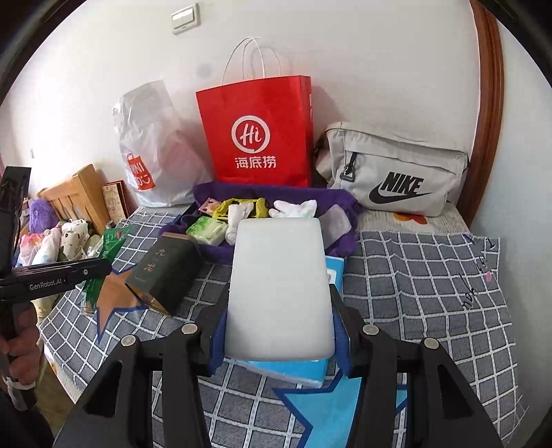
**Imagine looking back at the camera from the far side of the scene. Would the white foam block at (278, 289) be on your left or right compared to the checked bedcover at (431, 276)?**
Right.

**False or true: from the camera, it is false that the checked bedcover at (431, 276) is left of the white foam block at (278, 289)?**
True.

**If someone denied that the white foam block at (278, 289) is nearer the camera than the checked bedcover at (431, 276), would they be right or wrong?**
Wrong.

